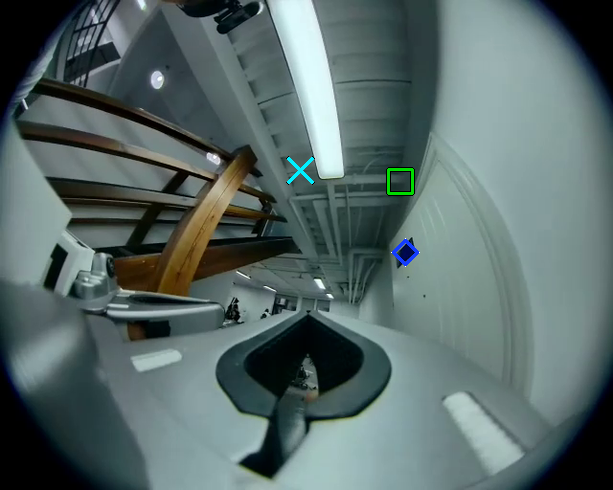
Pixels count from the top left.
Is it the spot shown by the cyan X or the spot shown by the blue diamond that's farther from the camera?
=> The spot shown by the cyan X is further.
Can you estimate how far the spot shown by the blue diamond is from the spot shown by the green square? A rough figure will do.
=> approx 52 centimetres
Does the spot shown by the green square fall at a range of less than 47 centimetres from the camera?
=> No.
